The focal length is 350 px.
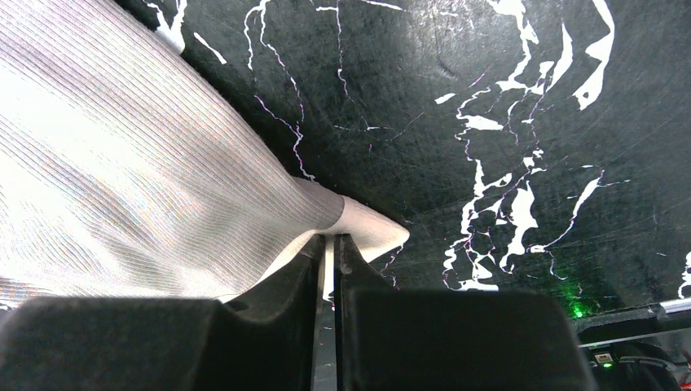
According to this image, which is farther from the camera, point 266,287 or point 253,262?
point 253,262

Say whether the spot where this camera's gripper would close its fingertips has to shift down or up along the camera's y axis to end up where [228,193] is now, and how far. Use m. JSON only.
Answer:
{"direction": "up", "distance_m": 0.020}

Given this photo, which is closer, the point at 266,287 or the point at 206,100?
the point at 266,287

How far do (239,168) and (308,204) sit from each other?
28mm

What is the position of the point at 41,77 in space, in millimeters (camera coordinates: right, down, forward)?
(-97, -39, 111)

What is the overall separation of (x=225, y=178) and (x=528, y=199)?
117 mm

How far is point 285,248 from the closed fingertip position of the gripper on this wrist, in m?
0.024

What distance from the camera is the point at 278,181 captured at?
0.429 feet

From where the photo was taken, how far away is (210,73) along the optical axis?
11.1 cm

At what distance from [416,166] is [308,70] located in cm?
5.1

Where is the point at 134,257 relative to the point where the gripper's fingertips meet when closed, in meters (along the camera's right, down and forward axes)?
(-0.088, 0.009, 0.010)

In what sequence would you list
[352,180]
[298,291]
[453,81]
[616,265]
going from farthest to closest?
[616,265] → [352,180] → [453,81] → [298,291]

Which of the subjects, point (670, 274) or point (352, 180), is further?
point (670, 274)

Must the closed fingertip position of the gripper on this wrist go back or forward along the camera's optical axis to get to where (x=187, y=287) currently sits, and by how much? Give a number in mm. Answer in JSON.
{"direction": "forward", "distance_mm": 23}

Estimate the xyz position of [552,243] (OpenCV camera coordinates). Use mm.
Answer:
(91, 20, 154)

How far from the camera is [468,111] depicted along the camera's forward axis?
11.6 cm

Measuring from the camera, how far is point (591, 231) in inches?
5.83

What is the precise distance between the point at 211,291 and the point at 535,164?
15.4cm

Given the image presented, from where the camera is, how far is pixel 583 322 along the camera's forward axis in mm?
191

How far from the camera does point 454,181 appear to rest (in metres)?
0.134

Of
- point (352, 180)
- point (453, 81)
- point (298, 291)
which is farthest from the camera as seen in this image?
point (352, 180)

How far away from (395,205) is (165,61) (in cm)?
9.5

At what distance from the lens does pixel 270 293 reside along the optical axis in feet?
0.274

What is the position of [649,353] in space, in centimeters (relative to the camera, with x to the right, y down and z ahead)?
(15.8, 8.0, 18.1)

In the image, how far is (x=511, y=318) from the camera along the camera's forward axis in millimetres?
33

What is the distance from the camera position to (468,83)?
110 millimetres

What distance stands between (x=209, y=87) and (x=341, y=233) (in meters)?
0.072
